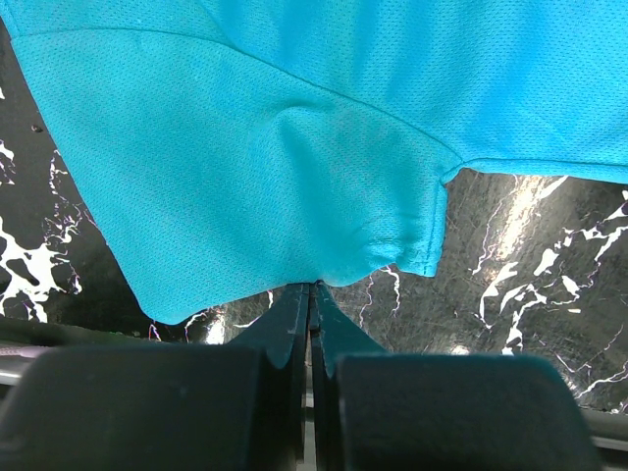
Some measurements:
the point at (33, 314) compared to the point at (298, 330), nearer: the point at (298, 330)
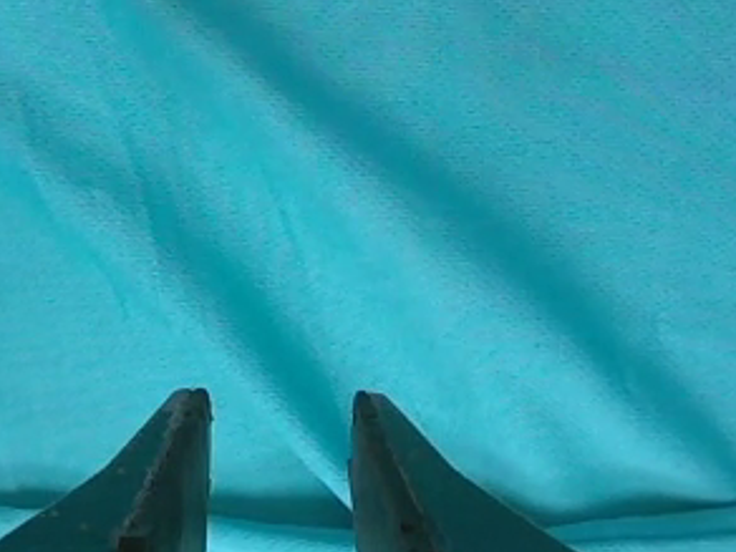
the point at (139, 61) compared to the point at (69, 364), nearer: the point at (139, 61)
